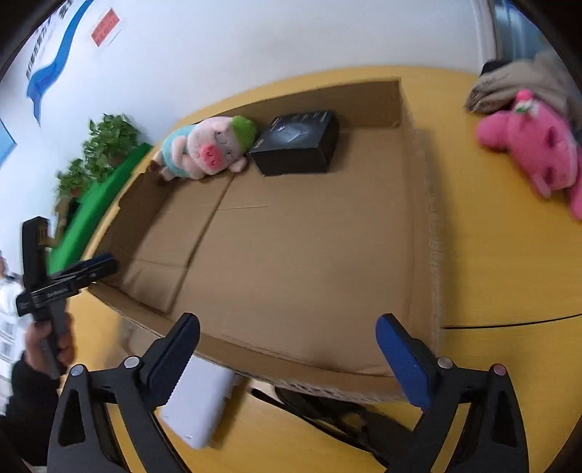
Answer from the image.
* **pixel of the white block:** <198, 408>
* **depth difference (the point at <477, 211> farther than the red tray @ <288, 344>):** Not visible.
